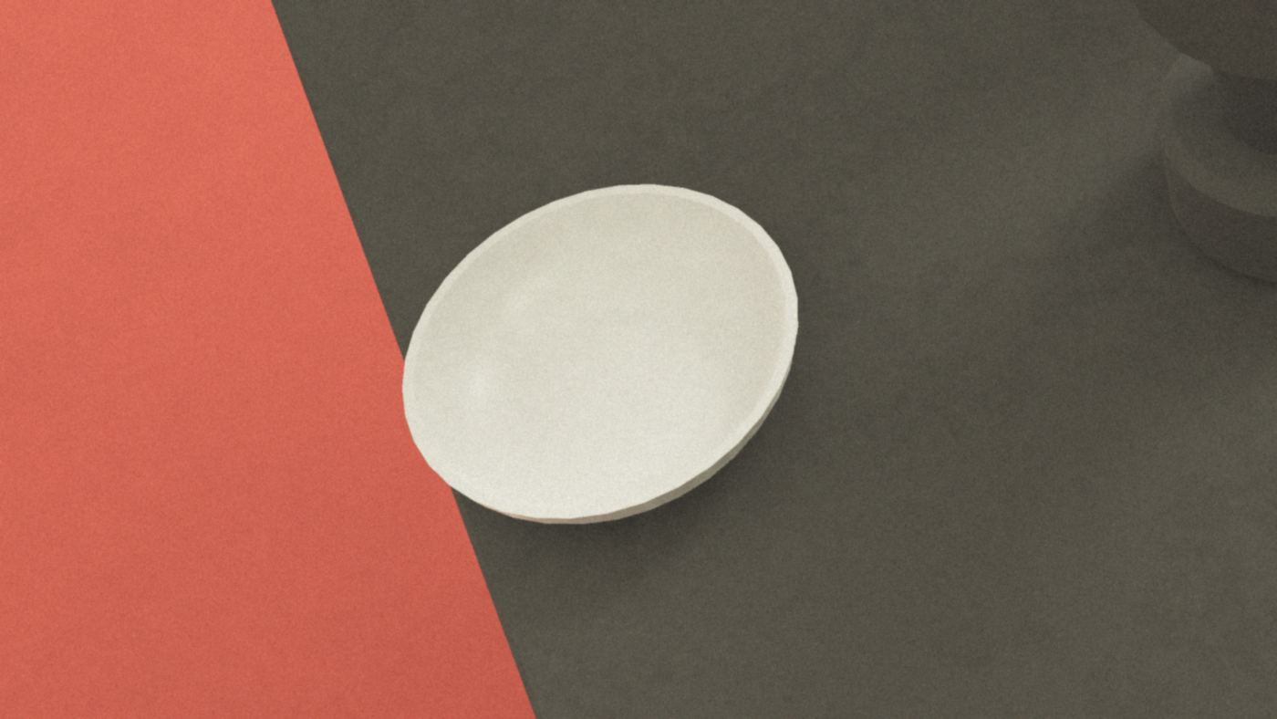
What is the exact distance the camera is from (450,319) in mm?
687

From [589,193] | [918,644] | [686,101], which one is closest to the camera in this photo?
[918,644]

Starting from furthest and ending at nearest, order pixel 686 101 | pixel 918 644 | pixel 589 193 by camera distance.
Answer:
pixel 686 101
pixel 589 193
pixel 918 644

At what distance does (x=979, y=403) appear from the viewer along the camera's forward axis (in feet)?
2.12

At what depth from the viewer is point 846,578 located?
62.5cm

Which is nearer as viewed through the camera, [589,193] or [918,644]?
[918,644]

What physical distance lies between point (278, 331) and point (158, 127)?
0.862 feet

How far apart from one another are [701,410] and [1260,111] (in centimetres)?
16.4

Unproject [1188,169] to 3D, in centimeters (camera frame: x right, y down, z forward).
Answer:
(14.0, -4.8, 62.9)

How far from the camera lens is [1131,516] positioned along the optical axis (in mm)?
612

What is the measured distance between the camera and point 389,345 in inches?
68.87

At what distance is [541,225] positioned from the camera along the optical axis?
0.69 metres

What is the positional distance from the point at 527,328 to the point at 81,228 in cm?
128.3

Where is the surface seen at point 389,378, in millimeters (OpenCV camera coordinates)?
(-174, 13, 1731)

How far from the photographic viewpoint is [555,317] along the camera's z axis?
2.283 feet

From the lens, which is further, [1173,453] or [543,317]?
[543,317]

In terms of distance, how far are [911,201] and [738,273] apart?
0.06m

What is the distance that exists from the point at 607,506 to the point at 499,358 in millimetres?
80

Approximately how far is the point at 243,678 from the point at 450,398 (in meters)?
0.98

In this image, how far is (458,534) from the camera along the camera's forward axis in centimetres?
163.3

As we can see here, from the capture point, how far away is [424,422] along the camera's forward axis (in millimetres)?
663

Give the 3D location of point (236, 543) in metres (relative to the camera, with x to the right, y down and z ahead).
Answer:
(-0.272, 0.125, 1.681)

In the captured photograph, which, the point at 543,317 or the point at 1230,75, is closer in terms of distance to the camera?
the point at 1230,75
